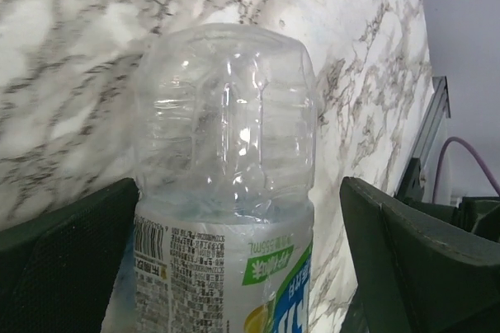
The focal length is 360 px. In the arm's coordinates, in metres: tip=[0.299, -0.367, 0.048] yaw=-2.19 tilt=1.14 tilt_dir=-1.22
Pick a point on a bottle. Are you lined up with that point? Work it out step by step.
Bottle: pixel (224, 119)
Going straight down, the gripper lands at: (177, 177)
Error right in the picture: about -0.006 m (measured in the arm's xy plane; from this camera angle, the point appears right of the landing spot)
Error up in the picture: about 0.027 m
Picture right, in the arm's axes = (cos(yaw), sin(yaw)) = (cos(-2.19), sin(-2.19)) = (-0.580, -0.814)
Picture up, in the arm's axes = (-sin(yaw), cos(yaw)) = (0.814, -0.580)
Move = error right * picture right + error up * picture up = -0.006 * (-0.580, -0.814) + 0.027 * (0.814, -0.580) = (0.025, -0.011) m
New position = tip + move = (0.299, -0.367) + (0.025, -0.011) = (0.324, -0.378) m
Distance to move = sqrt(0.025^2 + (-0.011)^2) = 0.027 m
Lined up (within 0.02 m)? 0.027 >= 0.02, so no
